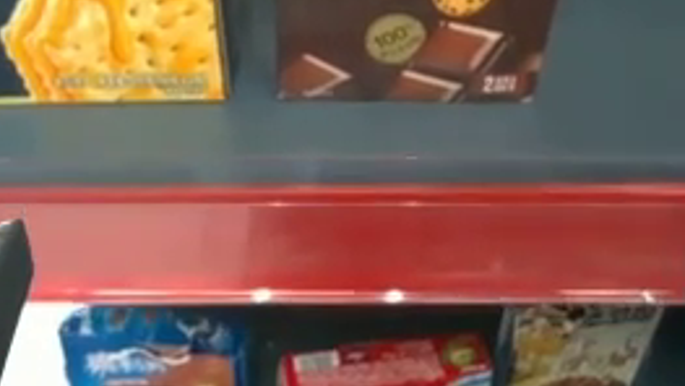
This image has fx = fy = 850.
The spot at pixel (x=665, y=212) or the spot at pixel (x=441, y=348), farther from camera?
the spot at pixel (x=441, y=348)

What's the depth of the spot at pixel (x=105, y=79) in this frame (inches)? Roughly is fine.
12 in.

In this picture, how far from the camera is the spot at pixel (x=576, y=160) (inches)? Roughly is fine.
I'd say 12 in.

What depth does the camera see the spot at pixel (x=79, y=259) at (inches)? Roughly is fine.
Roughly 12 in.

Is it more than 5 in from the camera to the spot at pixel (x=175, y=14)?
yes

